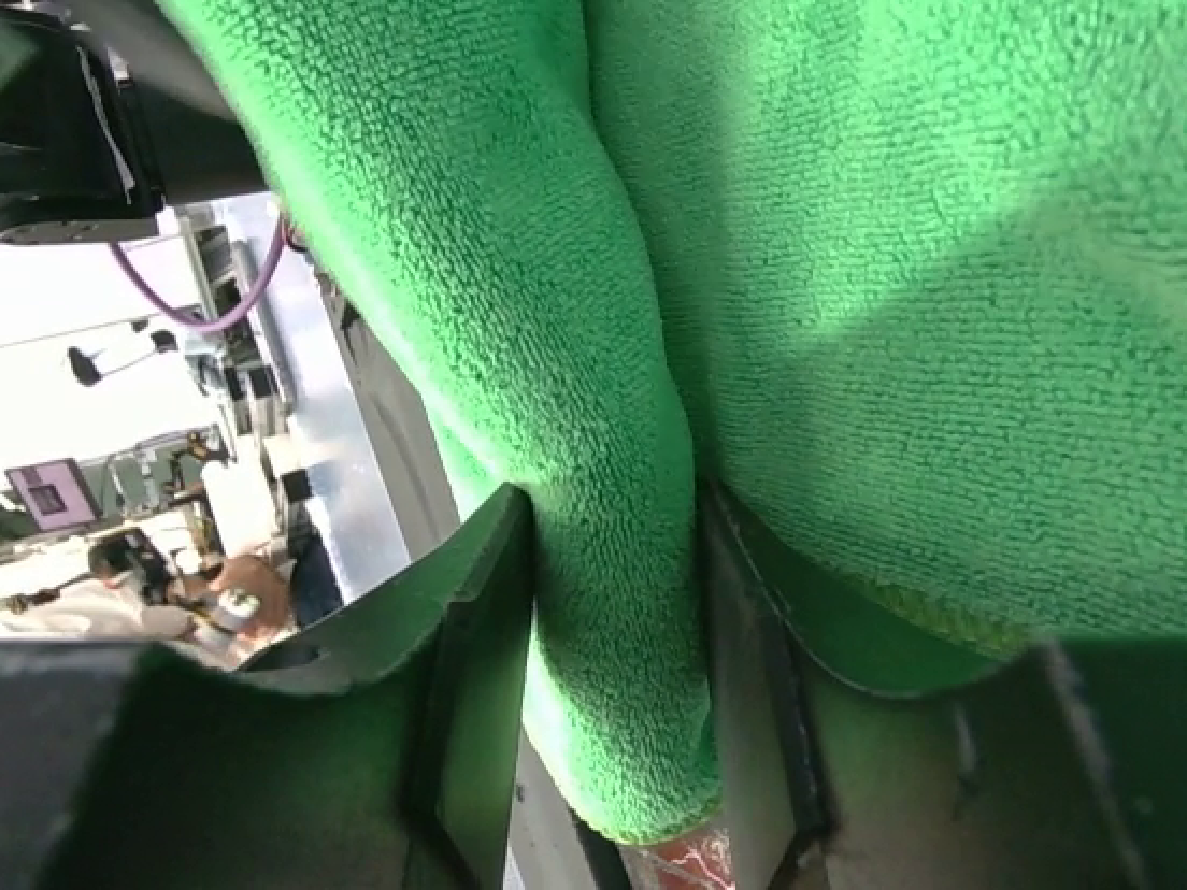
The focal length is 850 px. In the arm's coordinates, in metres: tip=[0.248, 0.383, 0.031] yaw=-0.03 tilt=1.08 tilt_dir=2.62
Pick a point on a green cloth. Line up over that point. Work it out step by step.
Green cloth: at (869, 179)
Spot straight below the gripper: (673, 472)
Offset right in the picture ≈ 0.037 m
Offset up in the picture ≈ 0.059 m
Picture right, in the arm's axes = (cos(yaw), sin(yaw)) = (cos(-0.03), sin(-0.03)) = (1.000, -0.030)
Picture up, in the arm's axes = (-sin(yaw), cos(yaw)) = (0.030, 1.000)
Move = offset right · picture right + offset up · picture up = 0.037 · (1.000, -0.030) + 0.059 · (0.030, 1.000) = (0.039, 0.058) m
Goal = tip + move = (0.248, 0.383) + (0.039, 0.058) = (0.287, 0.441) m
Distance to move = √(0.039² + 0.058²) = 0.070 m
Lined up to begin with (within 0.02 m)? 0.070 ≥ 0.02, so no
